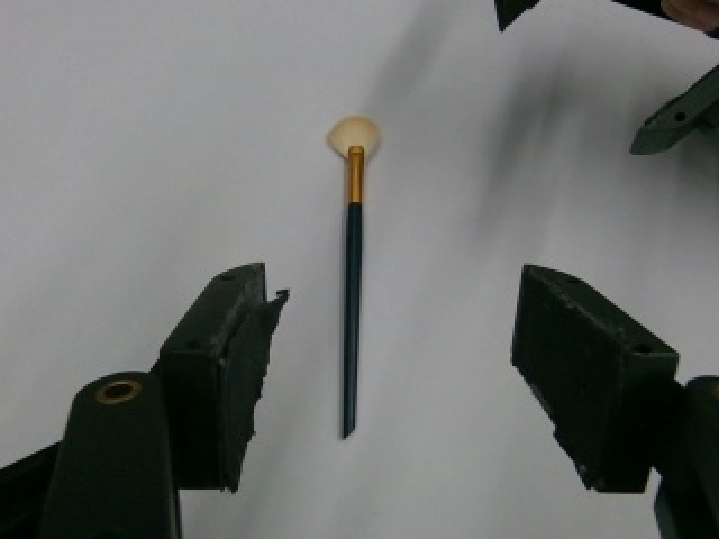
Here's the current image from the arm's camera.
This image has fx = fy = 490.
Does the point at (185, 108) lie farther from the camera than the point at (250, 385)? Write 1 for yes and 0 for no.
Answer:
1
Now determine: the point at (416, 201) or the point at (598, 46), which is farther from the camera?
Answer:
The point at (598, 46) is the farther one.
closest to cam between the point at (657, 93) and the point at (48, 385)?
Answer:
The point at (48, 385) is nearer the lens.
What is the depth value of the point at (59, 95) (m)?
Answer:
Looks like 0.246 metres.
Tell me the distance between the point at (250, 385) and the point at (59, 95). In m, please.
Answer:
Close to 0.238 metres.
